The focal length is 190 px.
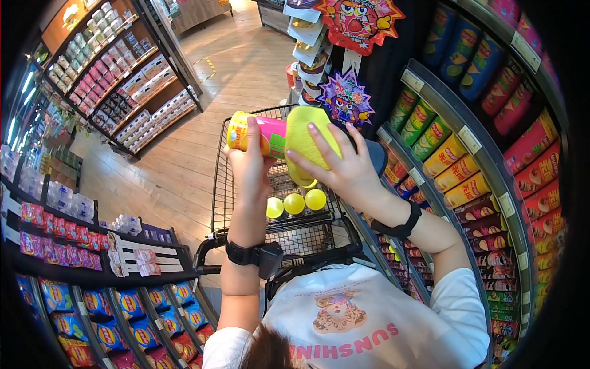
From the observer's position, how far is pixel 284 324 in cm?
20.7

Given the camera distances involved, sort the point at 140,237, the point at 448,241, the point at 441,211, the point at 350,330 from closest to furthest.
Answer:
the point at 350,330, the point at 448,241, the point at 441,211, the point at 140,237

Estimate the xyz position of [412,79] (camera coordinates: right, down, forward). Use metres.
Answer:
(0.327, -0.247, 0.356)

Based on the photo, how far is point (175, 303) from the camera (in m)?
0.913

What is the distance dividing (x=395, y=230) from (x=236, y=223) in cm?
27.7

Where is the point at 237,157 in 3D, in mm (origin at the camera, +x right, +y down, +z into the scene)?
(-75, -29, 290)

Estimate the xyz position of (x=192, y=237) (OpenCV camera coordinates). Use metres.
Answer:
(-0.836, 0.559, 1.477)

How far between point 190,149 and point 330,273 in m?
1.875

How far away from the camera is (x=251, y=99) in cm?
194.7

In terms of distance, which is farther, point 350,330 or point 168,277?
point 168,277

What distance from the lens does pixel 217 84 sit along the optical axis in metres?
2.130

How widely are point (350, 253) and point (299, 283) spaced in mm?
160

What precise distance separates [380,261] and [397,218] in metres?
1.109

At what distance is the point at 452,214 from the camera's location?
0.434 meters

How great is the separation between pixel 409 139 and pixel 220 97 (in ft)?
6.709

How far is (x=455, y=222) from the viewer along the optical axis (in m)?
0.426

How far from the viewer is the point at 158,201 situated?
62.99 inches

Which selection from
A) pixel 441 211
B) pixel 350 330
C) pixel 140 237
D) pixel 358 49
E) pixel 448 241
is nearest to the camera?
pixel 350 330

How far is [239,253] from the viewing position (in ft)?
0.906

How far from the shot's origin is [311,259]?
46.2 centimetres

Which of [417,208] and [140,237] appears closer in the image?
[417,208]

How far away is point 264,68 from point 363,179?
7.472ft
